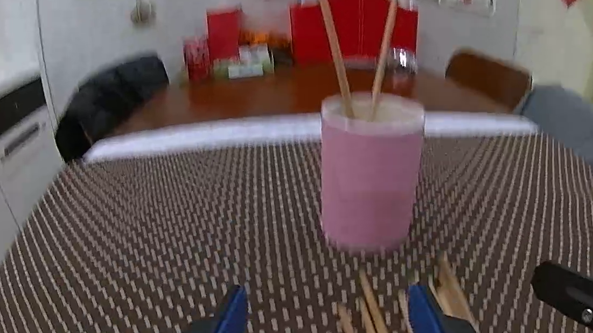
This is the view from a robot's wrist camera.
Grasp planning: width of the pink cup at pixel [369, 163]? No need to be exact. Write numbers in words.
seventy-four millimetres
